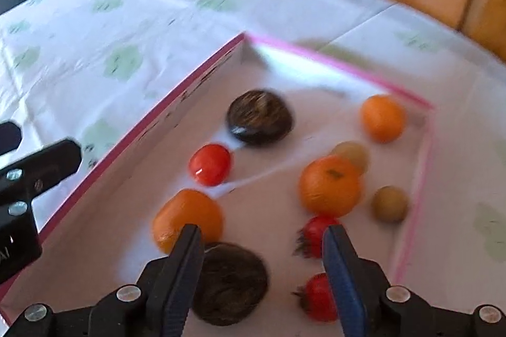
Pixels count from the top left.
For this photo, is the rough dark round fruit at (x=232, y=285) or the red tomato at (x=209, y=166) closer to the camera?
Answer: When the rough dark round fruit at (x=232, y=285) and the red tomato at (x=209, y=166) are compared by distance to the camera, the closer is the rough dark round fruit.
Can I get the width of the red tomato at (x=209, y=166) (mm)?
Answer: The width of the red tomato at (x=209, y=166) is 28 millimeters.
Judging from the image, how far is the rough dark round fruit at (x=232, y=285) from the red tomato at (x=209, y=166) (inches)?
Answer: In the real scene, the rough dark round fruit at (x=232, y=285) and the red tomato at (x=209, y=166) are separated by 3.1 inches, point to point.
